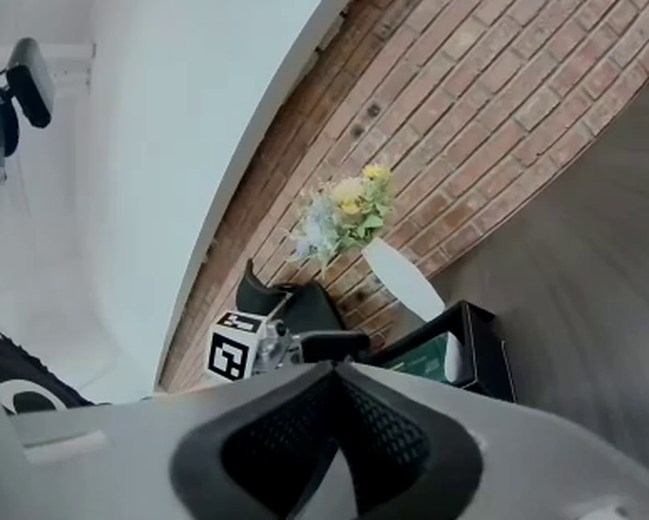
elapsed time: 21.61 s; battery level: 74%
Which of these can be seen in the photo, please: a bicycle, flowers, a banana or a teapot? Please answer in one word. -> Flowers
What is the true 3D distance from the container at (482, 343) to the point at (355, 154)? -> About 56.1 cm.
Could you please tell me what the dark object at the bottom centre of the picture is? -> It is the black gripper, with two textured fingers.
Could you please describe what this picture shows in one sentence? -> A tilted view past a dark gripper shows a white vase of flowers in front of a brick wall, with a black chair, a black box-like holder and a white cube with black square markings nearby.
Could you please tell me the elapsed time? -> The elapsed time is 21.61 s.
